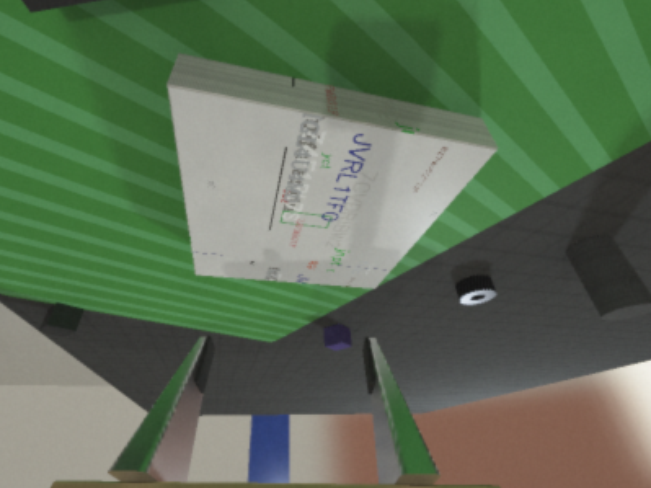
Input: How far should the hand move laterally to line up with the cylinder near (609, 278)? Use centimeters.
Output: right: 25.2
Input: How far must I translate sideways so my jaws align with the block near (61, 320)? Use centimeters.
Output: left: 26.2
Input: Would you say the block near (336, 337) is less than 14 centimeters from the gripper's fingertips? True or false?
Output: False.
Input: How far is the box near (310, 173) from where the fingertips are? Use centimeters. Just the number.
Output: 8.8
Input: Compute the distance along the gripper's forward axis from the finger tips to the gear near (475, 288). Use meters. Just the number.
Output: 0.145
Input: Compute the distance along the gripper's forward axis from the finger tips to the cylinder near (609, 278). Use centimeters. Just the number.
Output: 10.6
